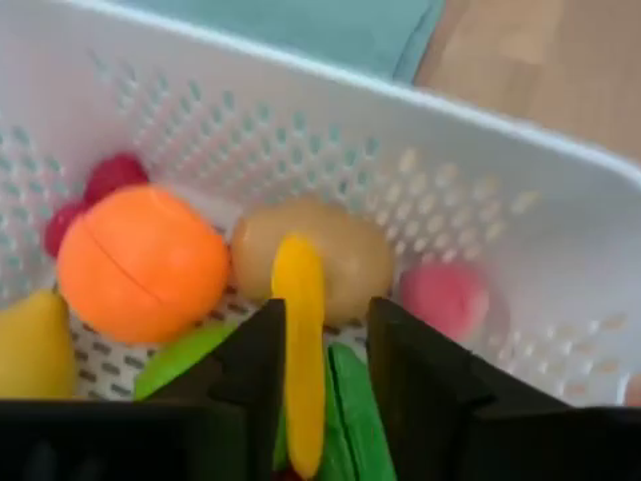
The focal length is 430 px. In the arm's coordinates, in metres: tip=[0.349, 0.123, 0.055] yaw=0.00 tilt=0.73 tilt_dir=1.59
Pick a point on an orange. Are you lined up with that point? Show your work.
Orange: at (144, 258)
Going straight down, the gripper lands at: (327, 330)
Offset right in the picture ≈ -0.053 m
Offset up in the picture ≈ 0.020 m
Picture right, in the arm's axes = (cos(yaw), sin(yaw)) = (cos(0.00), sin(0.00)) = (1.000, 0.000)
Picture up, in the arm's axes = (-sin(yaw), cos(yaw)) = (0.000, 1.000)
Move = offset right × picture right + offset up × picture up = -0.053 × (1.000, 0.000) + 0.020 × (0.000, 1.000) = (-0.053, 0.020) m
New position = tip + move = (0.349, 0.123) + (-0.053, 0.020) = (0.296, 0.143) m
Distance to move = √((-0.053)² + 0.020²) = 0.057 m
Lined up (within 0.02 m)? 0.057 ≥ 0.02, so no
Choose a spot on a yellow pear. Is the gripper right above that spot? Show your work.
Yellow pear: at (8, 360)
Going straight down, the gripper lands at: (327, 330)
Offset right in the picture ≈ -0.094 m
Offset up in the picture ≈ -0.007 m
Picture right, in the arm's axes = (cos(yaw), sin(yaw)) = (cos(0.00), sin(0.00)) = (1.000, 0.000)
Picture up, in the arm's axes = (-sin(yaw), cos(yaw)) = (0.000, 1.000)
Move = offset right × picture right + offset up × picture up = -0.094 × (1.000, 0.000) + (-0.007) × (0.000, 1.000) = (-0.094, -0.007) m
New position = tip + move = (0.349, 0.123) + (-0.094, -0.007) = (0.255, 0.116) m
Distance to move = √((-0.094)² + (-0.007)²) = 0.094 m
Lined up (within 0.02 m)? 0.094 ≥ 0.02, so no
